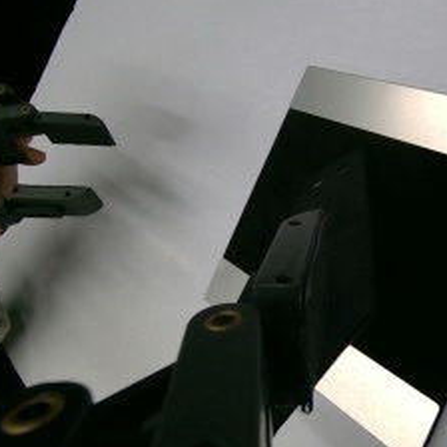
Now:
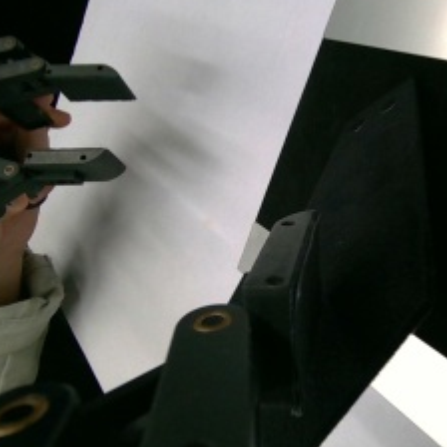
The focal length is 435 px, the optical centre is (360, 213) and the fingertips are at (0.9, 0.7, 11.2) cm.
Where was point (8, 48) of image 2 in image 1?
[0, 94]
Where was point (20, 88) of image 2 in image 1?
[6, 129]
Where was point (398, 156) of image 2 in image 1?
[350, 209]
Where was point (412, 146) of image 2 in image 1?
[360, 202]
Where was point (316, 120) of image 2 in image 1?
[281, 175]
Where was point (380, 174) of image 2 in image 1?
[336, 222]
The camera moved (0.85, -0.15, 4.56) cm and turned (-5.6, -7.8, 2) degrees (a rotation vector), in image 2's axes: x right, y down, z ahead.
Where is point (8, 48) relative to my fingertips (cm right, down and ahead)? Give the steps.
Match in image 1: (0, 94)
Lens distortion: small
Corrected for the turn = (0, 94) rotated by (5.6, 7.8, -2) degrees = (78, 72)
Shift in x = 78 - 8 = 70 px
Pixels from centre = 78 - 360 = -282 px
Depth = (focal length * move right - pixels from centre * move ahead) / shift = (435 * 0.85 - (-282) * 4.56) / 70 = (369.75 - (-1285.92)) / 70 = 1655.67 / 70 = 23.7 cm
Right of the camera = (x - centre x) * depth / focal length = (8 - 360) * 23.7 / 435 = -19.2 cm
Down from the camera = (y - centre y) * depth / focal length = (48 - 213) * 23.7 / 435 = -9.0 cm
From the fingertips = (right, down, depth) - fingertips = (-19.2, -9.0, 23.7) - (0.9, 0.7, 11.2) = (-20.1, -9.7, 12.5) cm
Between the fingers? no
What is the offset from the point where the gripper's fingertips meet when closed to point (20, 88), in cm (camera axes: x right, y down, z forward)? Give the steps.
Match in image 1: (6, 129)
Lens distortion: small
Corrected for the turn = (6, 129) rotated by (5.6, 7.8, -2) degrees = (86, 105)
Shift in x = 86 - 20 = 66 px
Pixels from centre = 86 - 360 = -274 px
Depth = (focal length * move right - pixels from centre * move ahead) / shift = (435 * 0.85 - (-274) * 4.56) / 66 = (369.75 - (-1249.44)) / 66 = 1619.19 / 66 = 24.5 cm
Right of the camera: about -19.3 cm
Down from the camera: about -7.1 cm
From the fingertips = (right, down, depth) - fingertips = (-19.3, -7.1, 24.5) - (0.9, 0.7, 11.2) = (-20.2, -7.8, 13.3) cm
Between the fingers? no
